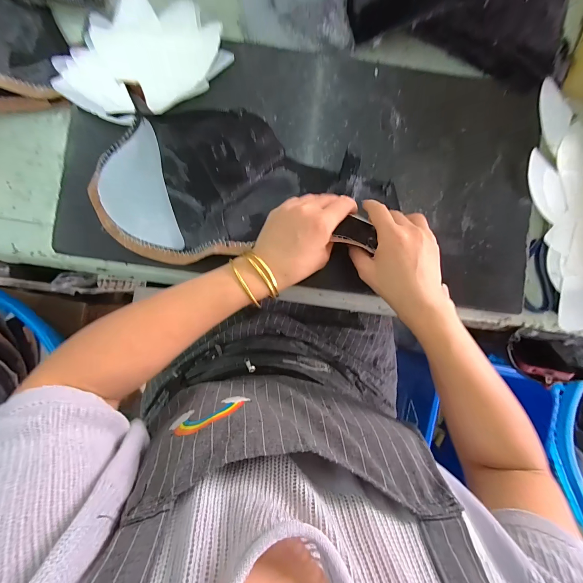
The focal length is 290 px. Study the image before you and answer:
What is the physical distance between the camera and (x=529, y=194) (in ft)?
1.215

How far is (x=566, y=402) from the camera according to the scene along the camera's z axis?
69.3 cm

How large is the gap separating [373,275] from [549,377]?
1.221ft

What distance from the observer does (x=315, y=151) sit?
0.369 m

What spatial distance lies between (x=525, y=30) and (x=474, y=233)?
0.807ft

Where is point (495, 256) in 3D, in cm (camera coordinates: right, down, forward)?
(25.9, -4.5, 36.6)

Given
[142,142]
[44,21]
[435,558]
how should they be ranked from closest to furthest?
[435,558]
[142,142]
[44,21]

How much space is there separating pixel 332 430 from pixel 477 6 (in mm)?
503

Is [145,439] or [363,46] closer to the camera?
[145,439]

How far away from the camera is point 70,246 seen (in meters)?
0.367

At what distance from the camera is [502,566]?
0.185 metres

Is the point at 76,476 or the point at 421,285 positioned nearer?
the point at 76,476

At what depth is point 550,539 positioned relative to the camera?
8.20 inches

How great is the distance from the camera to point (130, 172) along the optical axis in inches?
13.88

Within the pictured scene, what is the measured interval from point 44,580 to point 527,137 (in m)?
0.578

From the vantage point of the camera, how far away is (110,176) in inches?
13.79

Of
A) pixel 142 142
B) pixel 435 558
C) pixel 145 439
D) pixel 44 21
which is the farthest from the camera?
pixel 44 21

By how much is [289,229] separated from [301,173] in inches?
5.07

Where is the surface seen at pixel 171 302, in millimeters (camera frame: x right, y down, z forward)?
(-105, 10, 254)

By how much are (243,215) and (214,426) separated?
23.6 cm

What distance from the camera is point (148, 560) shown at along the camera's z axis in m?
0.142

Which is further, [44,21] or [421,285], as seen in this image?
[44,21]

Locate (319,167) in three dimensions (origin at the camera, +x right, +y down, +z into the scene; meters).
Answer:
(0.036, -0.158, 0.368)
